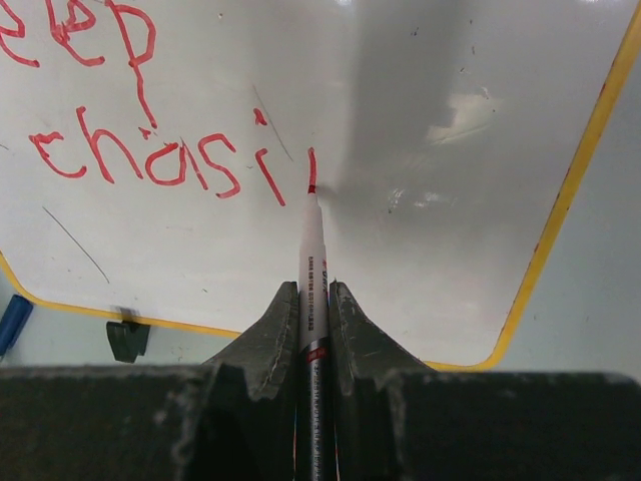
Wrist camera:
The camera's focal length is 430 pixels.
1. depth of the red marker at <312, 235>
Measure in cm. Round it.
16 cm.
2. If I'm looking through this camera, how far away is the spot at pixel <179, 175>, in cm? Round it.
19 cm.
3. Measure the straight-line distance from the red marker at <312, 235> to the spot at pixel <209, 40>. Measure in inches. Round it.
3 in.
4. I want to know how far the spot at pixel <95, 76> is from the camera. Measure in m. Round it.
0.17 m.
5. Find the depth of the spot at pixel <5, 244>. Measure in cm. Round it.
25 cm.
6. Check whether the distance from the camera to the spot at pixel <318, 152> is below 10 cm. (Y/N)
N.
